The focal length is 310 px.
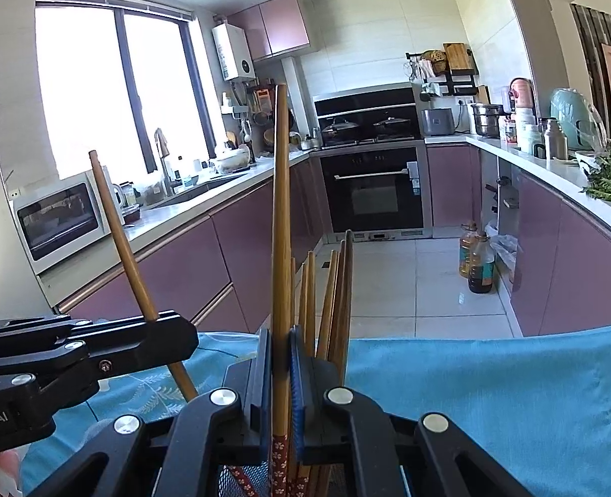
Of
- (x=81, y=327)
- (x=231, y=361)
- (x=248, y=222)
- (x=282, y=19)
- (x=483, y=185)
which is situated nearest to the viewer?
(x=81, y=327)

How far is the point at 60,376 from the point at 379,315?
1.647 m

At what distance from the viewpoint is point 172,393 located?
1.069ft

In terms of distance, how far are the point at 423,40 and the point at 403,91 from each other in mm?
575

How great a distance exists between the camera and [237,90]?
2352 millimetres

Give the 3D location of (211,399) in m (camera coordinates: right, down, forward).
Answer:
(-0.025, 0.040, 0.073)

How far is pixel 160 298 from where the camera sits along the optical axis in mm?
894

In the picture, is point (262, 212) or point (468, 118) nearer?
point (262, 212)

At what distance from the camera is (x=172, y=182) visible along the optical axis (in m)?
1.586

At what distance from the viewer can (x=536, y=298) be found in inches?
36.71

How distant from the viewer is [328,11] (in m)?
2.242

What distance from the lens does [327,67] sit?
2.495 metres

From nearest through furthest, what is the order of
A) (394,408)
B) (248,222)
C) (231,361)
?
(394,408) < (231,361) < (248,222)

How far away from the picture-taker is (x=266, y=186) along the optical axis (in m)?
1.687

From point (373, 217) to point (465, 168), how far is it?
839 millimetres

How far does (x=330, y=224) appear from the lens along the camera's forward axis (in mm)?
2549

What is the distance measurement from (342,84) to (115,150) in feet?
6.594

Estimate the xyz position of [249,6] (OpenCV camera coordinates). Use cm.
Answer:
(-43.9, -220.1, 212.8)

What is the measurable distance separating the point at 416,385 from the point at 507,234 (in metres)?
1.510

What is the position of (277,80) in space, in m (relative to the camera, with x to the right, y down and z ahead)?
(-0.237, -1.609, 2.635)

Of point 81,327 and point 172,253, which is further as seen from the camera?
point 172,253

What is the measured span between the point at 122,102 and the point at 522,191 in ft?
6.909

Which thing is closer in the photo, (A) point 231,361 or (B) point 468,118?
(A) point 231,361
